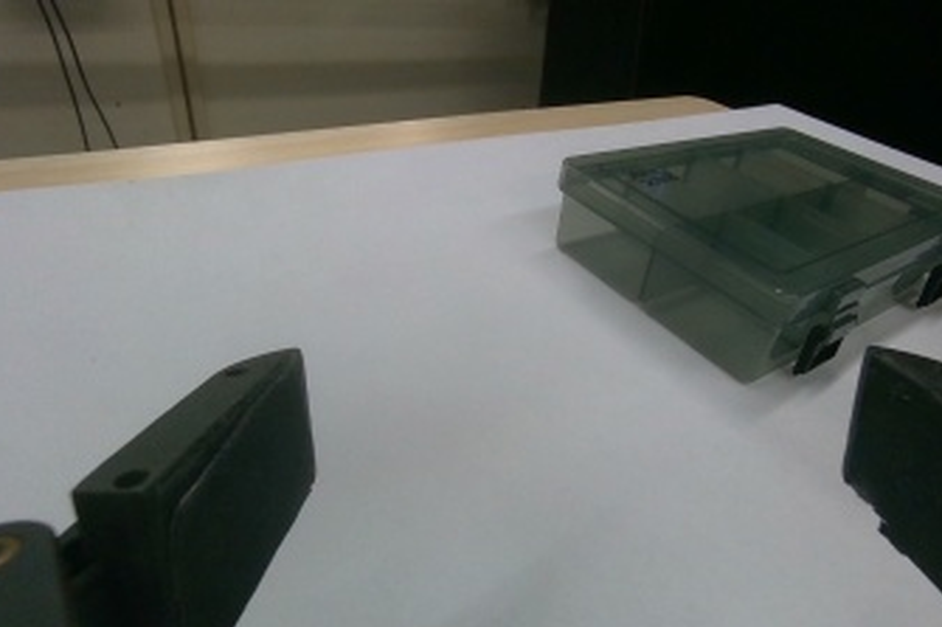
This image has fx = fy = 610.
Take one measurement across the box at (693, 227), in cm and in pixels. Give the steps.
Real span ≈ 17.1 cm
Edges: (561, 177), (893, 303)
Span in the image = √((893 − 561)² + (303 − 177)²) = 355 px
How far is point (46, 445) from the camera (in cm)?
18.0
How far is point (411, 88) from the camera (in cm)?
162.8
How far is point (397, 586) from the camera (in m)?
0.160
